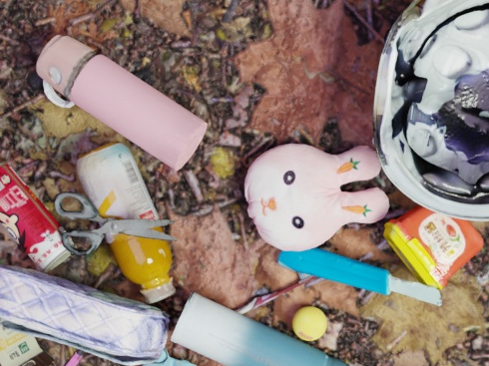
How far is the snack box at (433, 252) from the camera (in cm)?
100.8
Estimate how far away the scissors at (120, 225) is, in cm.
102.8
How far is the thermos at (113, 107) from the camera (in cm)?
105.0
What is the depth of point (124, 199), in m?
1.037
